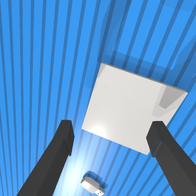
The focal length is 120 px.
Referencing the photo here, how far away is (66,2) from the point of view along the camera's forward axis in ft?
0.341

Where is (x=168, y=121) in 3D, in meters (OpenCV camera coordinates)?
(0.066, 0.022, 0.119)

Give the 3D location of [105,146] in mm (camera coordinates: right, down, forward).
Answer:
(9, 61, 157)

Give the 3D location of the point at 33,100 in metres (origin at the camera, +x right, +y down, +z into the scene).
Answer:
(-0.080, 0.003, 0.153)

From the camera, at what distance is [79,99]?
13.9 cm

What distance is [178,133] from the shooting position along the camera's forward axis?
129 mm

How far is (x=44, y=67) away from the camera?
0.132 meters

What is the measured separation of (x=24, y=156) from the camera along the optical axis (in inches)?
7.88

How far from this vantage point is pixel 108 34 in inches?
4.21

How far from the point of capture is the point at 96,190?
18.3 cm

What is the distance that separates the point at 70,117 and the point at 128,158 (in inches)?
3.46

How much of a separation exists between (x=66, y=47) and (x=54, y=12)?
0.030 m

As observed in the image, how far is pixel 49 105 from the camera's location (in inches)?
5.93

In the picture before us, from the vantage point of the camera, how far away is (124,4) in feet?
0.316
